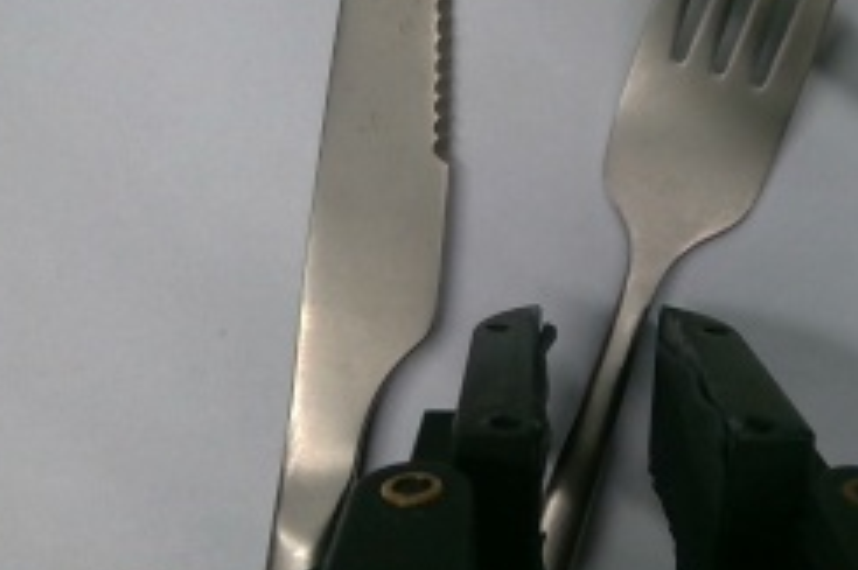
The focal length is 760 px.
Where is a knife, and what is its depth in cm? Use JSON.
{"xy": [376, 246], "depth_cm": 11.4}
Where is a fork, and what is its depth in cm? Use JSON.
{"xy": [705, 103], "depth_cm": 10.7}
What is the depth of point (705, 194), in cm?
10.8
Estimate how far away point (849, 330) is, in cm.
10.7
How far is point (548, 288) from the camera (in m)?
0.112
